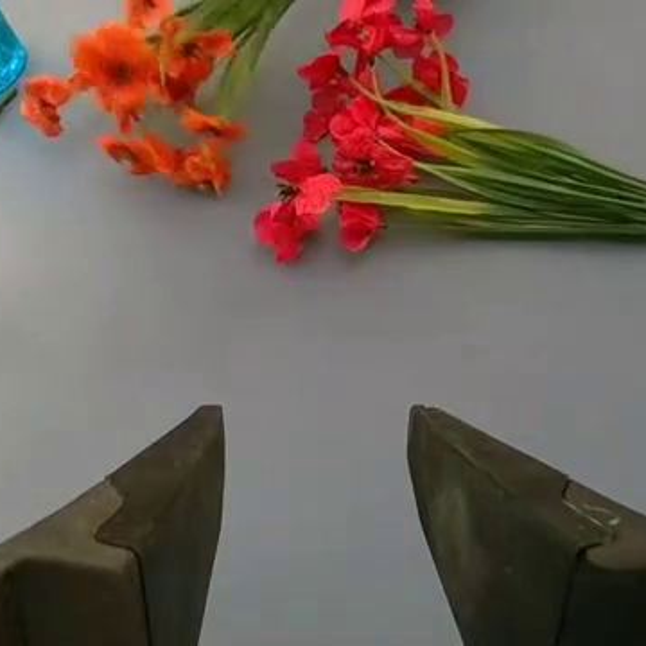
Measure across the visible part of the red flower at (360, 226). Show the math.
Physical span ≈ 2.2 cm
Edge pixels: (360, 203), (360, 250)
Apparent span = 250 - 203 = 47 px
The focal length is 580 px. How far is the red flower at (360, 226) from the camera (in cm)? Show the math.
Distance = focal length * physical span / apparent span = 580 * 2.2 / 47 = 27.1 cm
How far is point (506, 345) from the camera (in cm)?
25.3
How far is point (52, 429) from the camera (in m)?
0.276
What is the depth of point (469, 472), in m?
0.080
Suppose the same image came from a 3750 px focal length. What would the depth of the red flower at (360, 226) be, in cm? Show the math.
Distance = focal length * physical span / apparent span = 3750 * 2.2 / 47 = 175.5 cm
